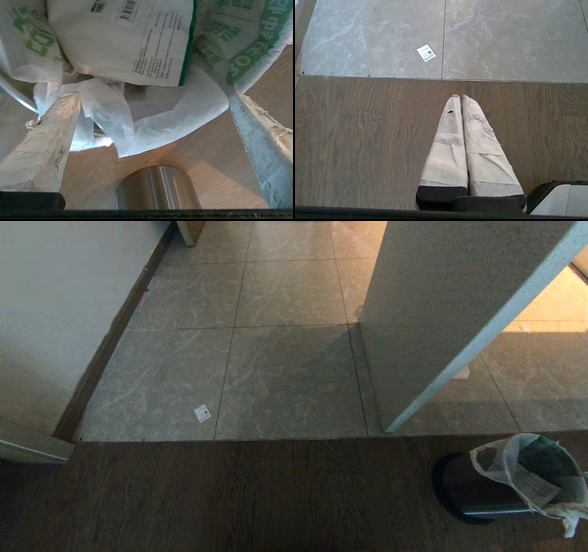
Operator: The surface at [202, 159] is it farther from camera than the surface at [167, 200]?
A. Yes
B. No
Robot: A
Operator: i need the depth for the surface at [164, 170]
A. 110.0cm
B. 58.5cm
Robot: B
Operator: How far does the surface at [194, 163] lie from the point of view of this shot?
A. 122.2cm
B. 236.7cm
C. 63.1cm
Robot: C
